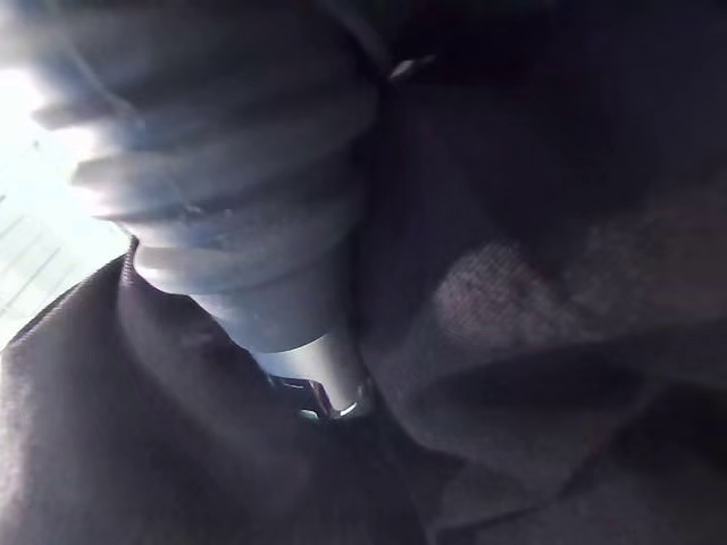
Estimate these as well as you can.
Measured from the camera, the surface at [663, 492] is sixty-seven millimetres away.
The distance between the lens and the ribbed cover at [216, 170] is sixty millimetres.
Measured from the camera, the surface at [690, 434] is seventy millimetres away.
